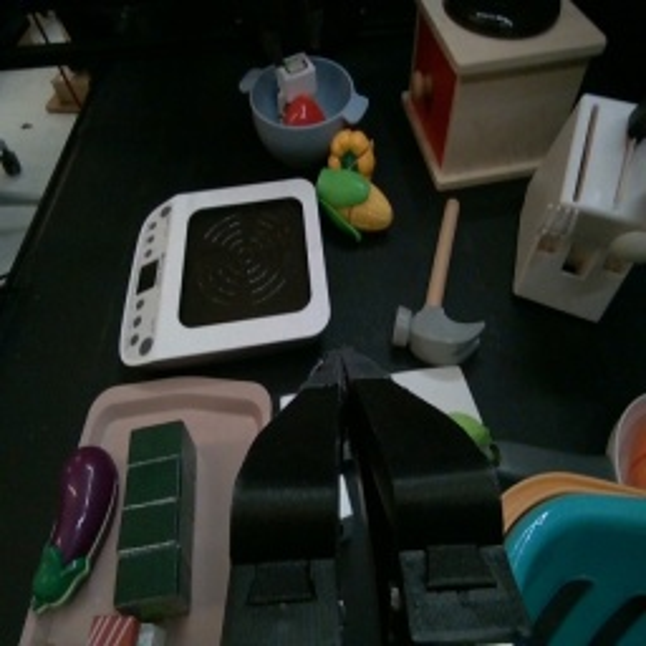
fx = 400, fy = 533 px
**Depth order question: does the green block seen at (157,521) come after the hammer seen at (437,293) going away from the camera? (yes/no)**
no

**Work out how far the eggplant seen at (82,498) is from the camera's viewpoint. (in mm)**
263 millimeters

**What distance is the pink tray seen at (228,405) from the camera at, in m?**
0.319 meters

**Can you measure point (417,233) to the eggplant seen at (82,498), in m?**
0.347 meters

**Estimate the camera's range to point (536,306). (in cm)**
37.6 centimeters

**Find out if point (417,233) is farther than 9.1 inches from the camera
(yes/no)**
yes

